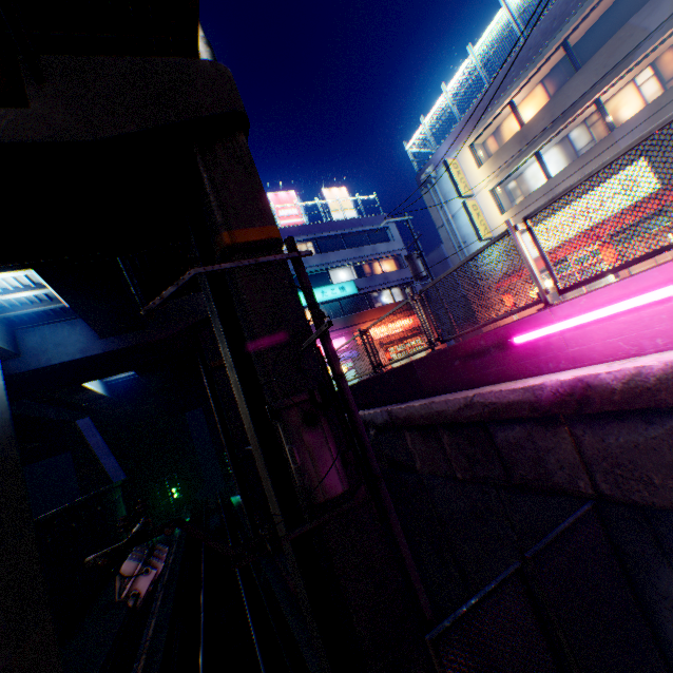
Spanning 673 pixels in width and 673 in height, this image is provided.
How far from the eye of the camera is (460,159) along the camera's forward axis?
19801 mm

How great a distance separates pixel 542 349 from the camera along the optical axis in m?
4.31

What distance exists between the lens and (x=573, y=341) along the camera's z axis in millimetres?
3952

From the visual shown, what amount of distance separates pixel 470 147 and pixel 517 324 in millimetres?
18919

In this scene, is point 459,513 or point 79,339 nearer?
point 459,513

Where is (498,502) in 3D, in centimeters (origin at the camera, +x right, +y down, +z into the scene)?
(253, 259, 527)

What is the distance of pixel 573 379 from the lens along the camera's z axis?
354 centimetres

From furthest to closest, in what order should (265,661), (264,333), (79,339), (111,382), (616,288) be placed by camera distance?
1. (111,382)
2. (79,339)
3. (265,661)
4. (264,333)
5. (616,288)

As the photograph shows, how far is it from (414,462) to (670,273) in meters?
5.33

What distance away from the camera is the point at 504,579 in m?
3.11

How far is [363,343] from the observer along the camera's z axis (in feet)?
29.6

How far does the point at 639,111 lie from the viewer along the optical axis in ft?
41.3

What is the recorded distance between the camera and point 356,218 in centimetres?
3240

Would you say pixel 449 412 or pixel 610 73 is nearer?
pixel 449 412

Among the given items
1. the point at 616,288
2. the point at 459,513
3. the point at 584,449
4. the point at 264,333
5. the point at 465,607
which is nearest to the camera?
the point at 465,607

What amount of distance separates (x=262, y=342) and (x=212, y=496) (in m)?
53.7

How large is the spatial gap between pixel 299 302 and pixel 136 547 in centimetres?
523

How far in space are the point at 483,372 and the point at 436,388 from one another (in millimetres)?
1255

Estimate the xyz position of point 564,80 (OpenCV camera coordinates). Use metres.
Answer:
(10.32, -11.56, 15.23)

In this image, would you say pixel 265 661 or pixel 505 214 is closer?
pixel 265 661

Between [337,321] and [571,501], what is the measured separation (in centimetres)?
2481

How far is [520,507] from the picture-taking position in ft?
16.0

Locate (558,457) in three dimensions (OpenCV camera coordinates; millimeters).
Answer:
(2703, 1466, 4105)
